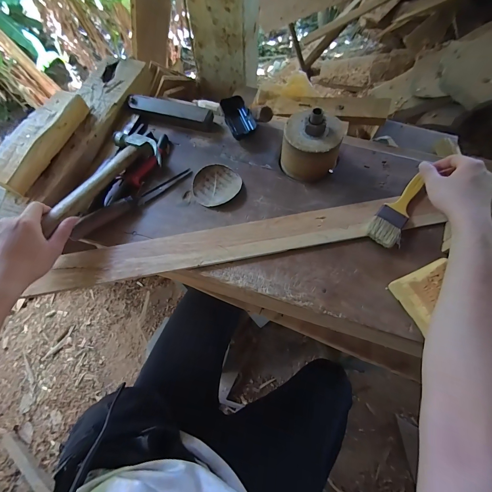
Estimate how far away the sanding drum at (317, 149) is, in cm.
46.9
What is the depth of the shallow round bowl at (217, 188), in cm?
49.0
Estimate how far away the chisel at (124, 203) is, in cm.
47.7
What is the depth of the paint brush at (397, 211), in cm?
44.5
